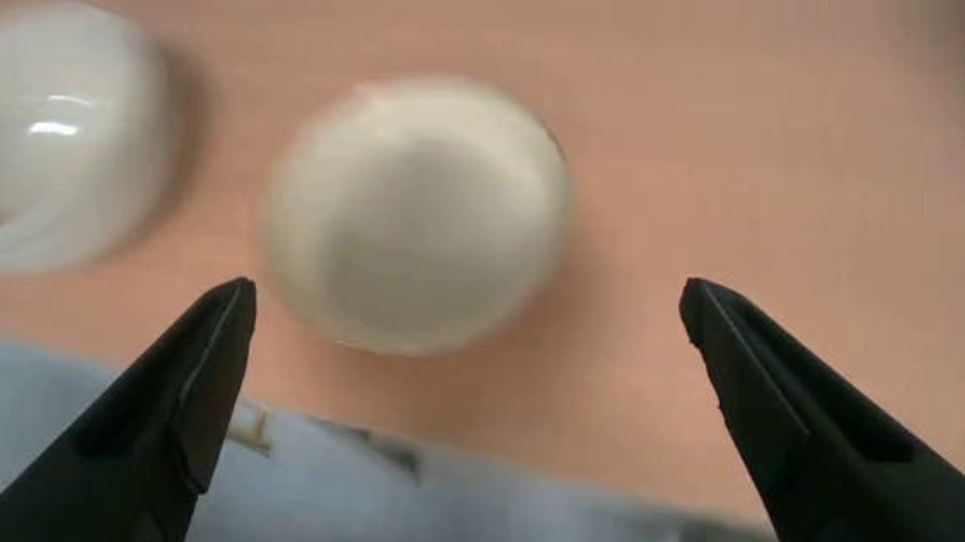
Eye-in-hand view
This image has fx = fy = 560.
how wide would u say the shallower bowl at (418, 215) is 5.6 inches.
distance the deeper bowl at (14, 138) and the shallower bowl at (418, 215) 9.2 inches.
